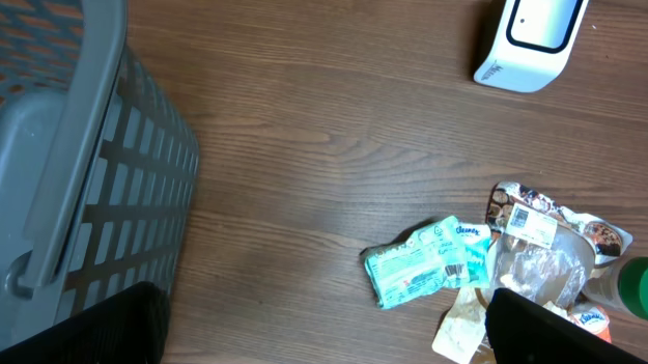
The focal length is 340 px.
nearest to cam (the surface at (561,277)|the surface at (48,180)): the surface at (48,180)
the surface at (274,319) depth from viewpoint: 40cm
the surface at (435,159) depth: 43cm
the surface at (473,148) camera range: 43cm
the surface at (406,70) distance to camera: 44cm
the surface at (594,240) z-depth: 39cm
